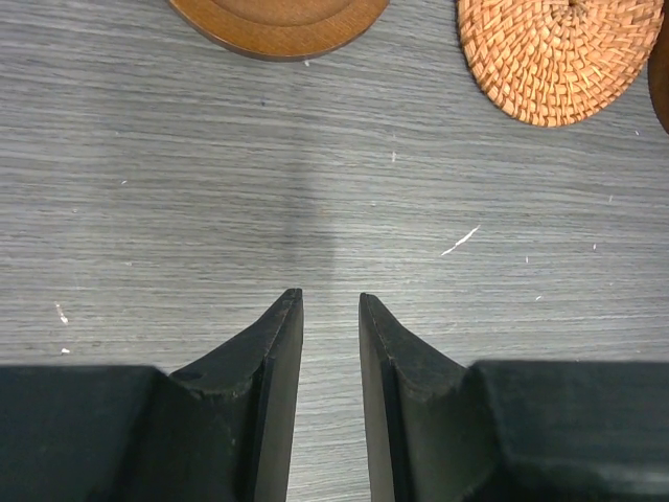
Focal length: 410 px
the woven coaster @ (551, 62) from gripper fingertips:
15cm.
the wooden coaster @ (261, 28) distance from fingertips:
11cm.
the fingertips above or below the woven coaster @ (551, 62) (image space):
Below.
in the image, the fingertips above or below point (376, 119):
Below.
